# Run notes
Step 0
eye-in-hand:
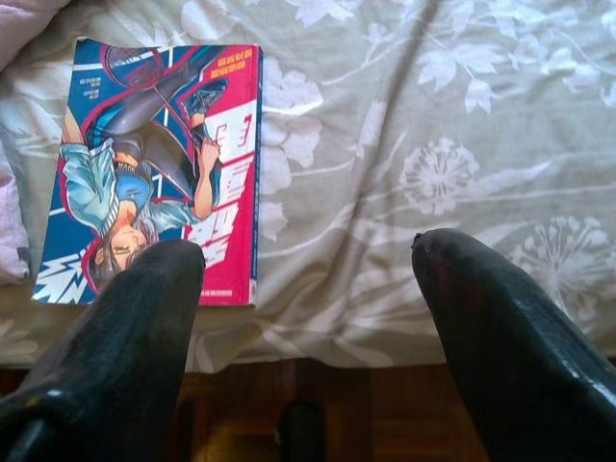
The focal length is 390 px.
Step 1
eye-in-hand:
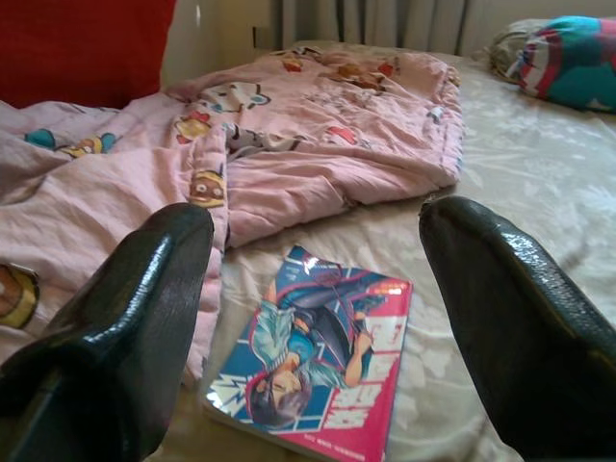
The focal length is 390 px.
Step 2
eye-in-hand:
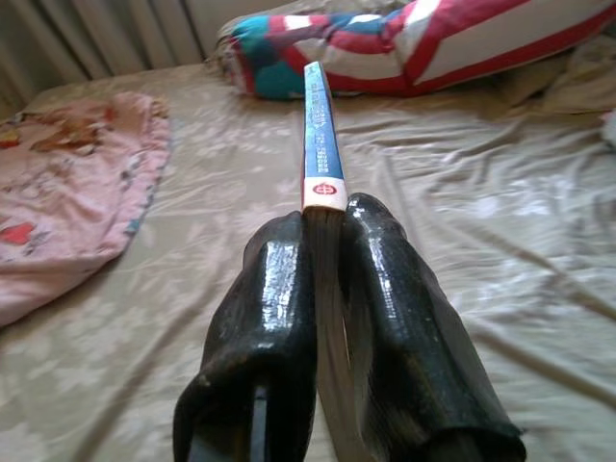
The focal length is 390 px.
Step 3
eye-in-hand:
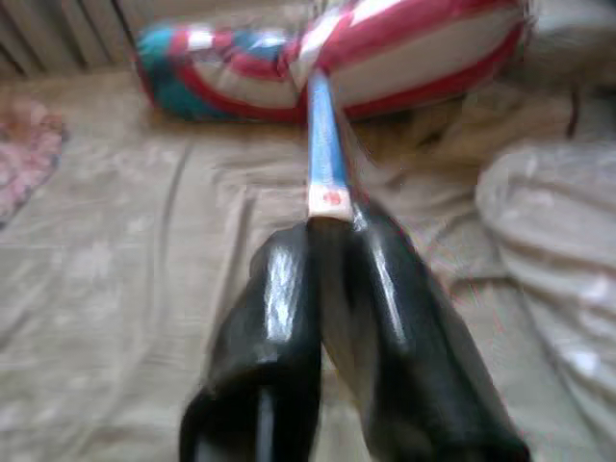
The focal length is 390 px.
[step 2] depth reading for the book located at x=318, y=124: 12.9 centimetres
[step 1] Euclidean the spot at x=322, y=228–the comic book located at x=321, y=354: 20.7 centimetres
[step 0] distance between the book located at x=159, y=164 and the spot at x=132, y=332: 26.4 centimetres
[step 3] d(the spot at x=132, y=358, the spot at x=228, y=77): 63.1 centimetres
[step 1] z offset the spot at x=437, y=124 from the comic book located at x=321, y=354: 44.9 centimetres
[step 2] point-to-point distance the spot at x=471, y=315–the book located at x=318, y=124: 42.5 centimetres
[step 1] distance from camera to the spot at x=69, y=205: 40.6 centimetres
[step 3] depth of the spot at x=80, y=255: 65.1 centimetres
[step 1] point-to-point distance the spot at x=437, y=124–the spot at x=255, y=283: 57.4 centimetres
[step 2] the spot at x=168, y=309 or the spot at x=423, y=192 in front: The spot at x=168, y=309
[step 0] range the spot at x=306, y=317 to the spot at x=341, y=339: 3.1 centimetres
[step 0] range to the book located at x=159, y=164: 30.1 centimetres
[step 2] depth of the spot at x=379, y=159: 77.2 centimetres
